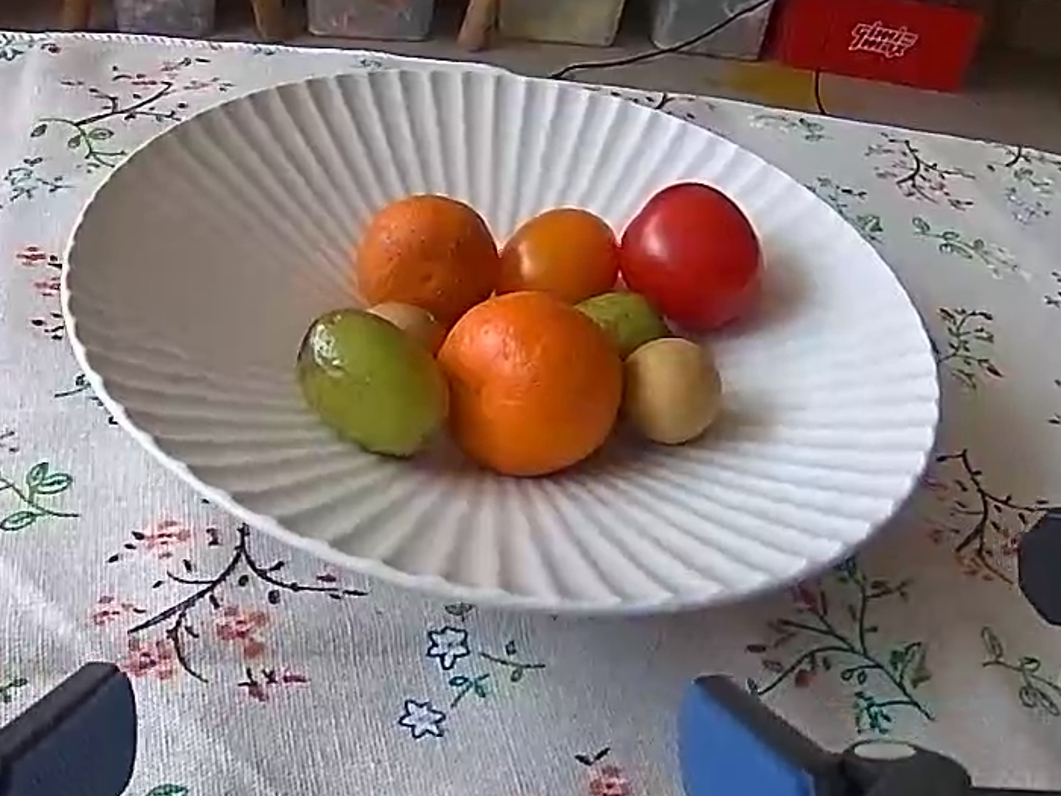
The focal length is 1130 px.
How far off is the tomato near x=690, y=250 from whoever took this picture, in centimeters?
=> Approximately 28.1 centimeters
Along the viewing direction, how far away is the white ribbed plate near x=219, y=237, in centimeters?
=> Approximately 29.0 centimeters
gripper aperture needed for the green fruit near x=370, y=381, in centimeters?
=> Approximately 3.4 centimeters
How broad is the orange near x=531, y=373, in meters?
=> Approximately 0.038 meters
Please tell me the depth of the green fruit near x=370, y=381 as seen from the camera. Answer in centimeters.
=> Approximately 23.9 centimeters
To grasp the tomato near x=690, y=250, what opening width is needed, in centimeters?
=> Approximately 3.8 centimeters
